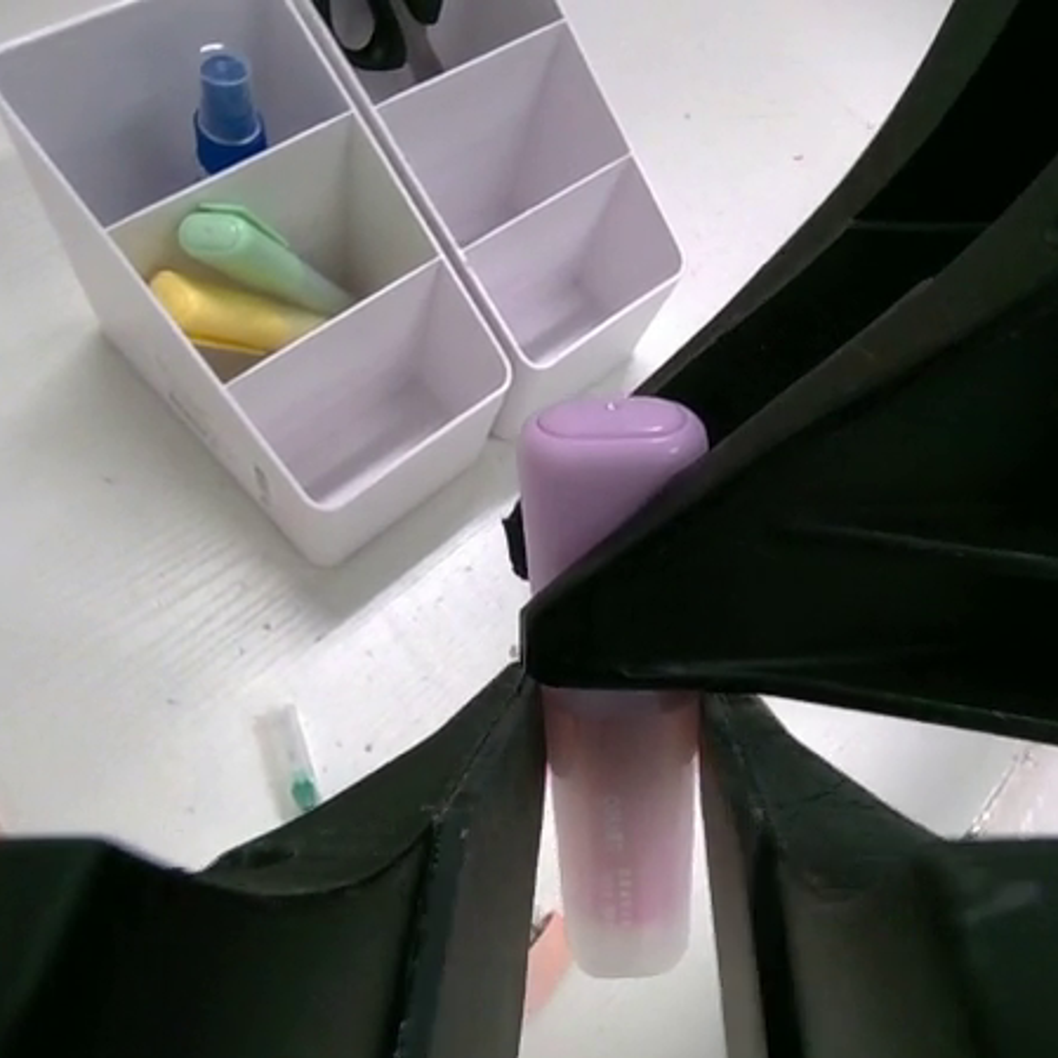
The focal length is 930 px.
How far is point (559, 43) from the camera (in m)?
0.36
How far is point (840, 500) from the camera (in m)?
0.10
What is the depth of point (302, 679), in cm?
36.1
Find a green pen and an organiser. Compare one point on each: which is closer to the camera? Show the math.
Green pen: at (225, 236), depth ~ 29.0 cm
Organiser: at (347, 425), depth ~ 38.4 cm
Compare the depths: 29.0 < 38.4
Closer to the camera: green pen
